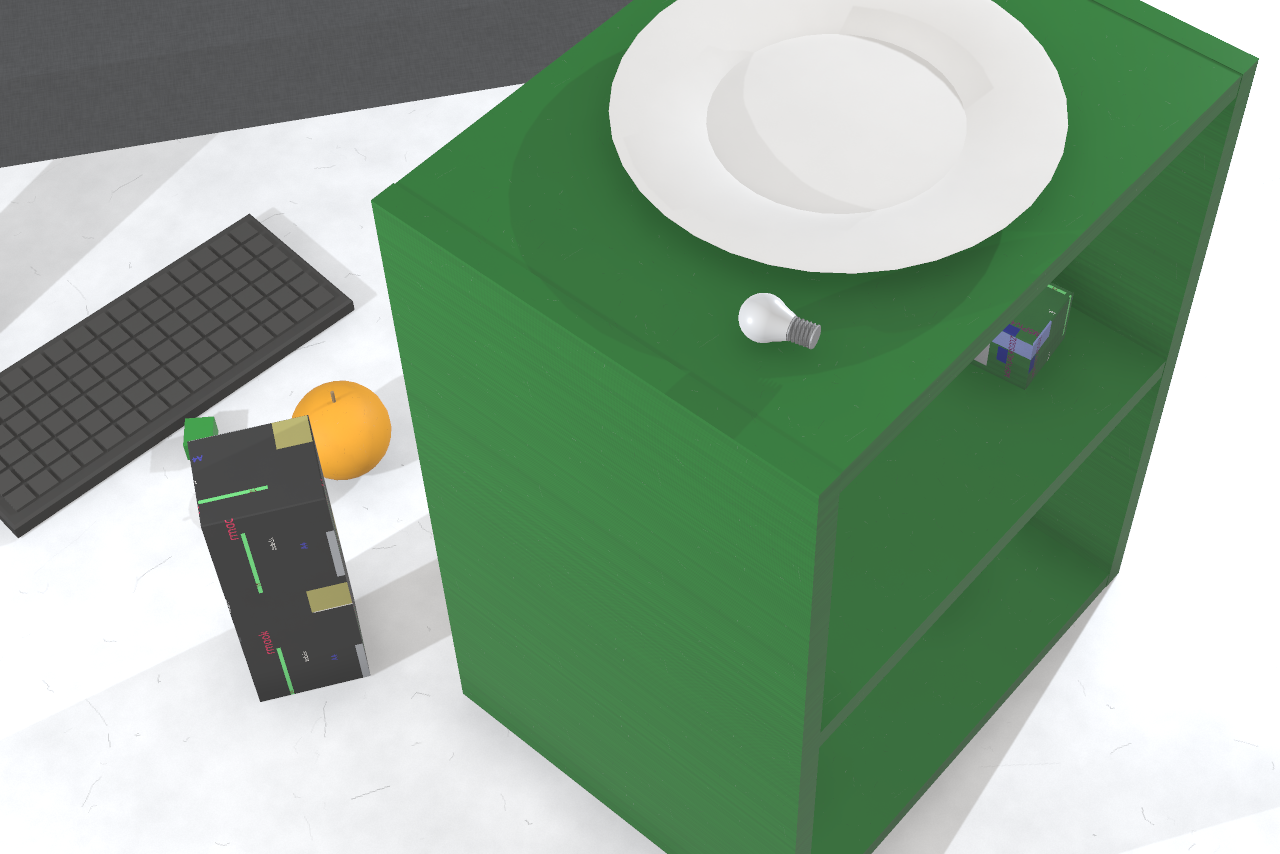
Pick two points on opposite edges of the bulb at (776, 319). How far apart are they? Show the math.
Physical span: about 3.6 cm
Opposite edges: (739, 315), (819, 324)
Span in the image = sqrt((819 - 739)^2 + (324 - 315)^2) = 81 px
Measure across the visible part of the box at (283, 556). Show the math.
Physical span: about 7.4 cm
Opposite edges: (217, 573), (339, 543)
Span in the image = sqrt((339 - 217)^2 + (573 - 543)^2) = 126 px
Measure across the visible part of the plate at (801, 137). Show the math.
Physical span: about 21.7 cm
Opposite edges: (612, 137), (1065, 137)
Span in the image = 1065 - 612 = 453 px
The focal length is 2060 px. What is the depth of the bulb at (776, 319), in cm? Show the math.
Distance from the camera = focal length * physical span / span in the image = 2060 * 3.6 / 81 = 91.6 cm
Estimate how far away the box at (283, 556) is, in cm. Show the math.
Distance from the camera = focal length * physical span / span in the image = 2060 * 7.4 / 126 = 121.0 cm
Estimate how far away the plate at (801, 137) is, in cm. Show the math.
Distance from the camera = focal length * physical span / span in the image = 2060 * 21.7 / 453 = 98.7 cm
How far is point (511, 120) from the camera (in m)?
1.02
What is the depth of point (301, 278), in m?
1.56
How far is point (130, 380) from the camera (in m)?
1.50
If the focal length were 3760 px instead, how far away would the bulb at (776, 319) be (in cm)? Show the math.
Distance from the camera = focal length * physical span / span in the image = 3760 * 3.6 / 81 = 167.1 cm
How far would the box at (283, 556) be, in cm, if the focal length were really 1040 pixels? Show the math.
Distance from the camera = focal length * physical span / span in the image = 1040 * 7.4 / 126 = 61.1 cm
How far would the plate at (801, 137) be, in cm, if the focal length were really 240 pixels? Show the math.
Distance from the camera = focal length * physical span / span in the image = 240 * 21.7 / 453 = 11.5 cm
